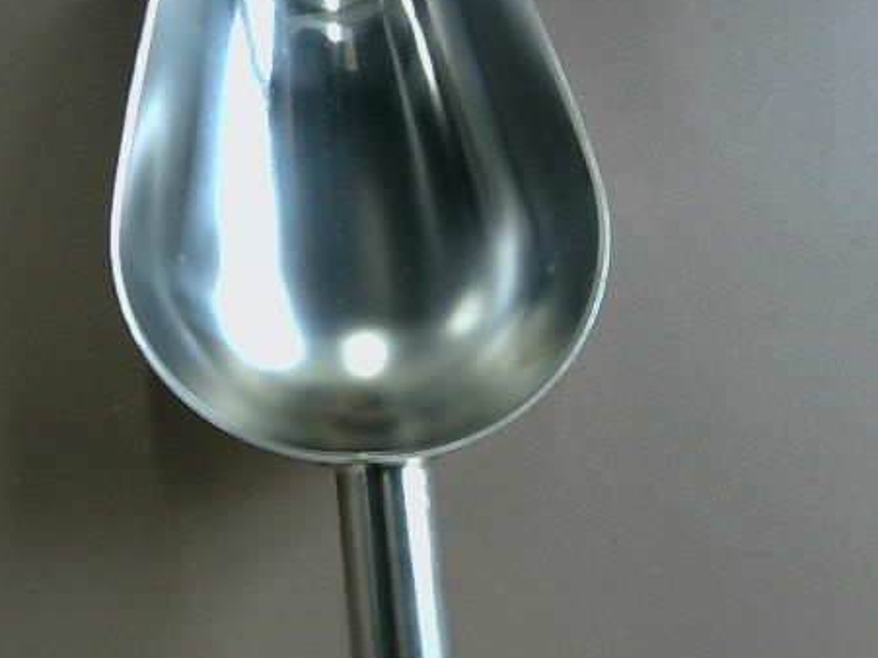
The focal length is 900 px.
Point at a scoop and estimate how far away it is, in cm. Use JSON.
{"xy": [318, 53], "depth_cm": 20.8}
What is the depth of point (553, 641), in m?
0.21
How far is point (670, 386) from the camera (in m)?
0.21
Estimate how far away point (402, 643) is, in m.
0.19
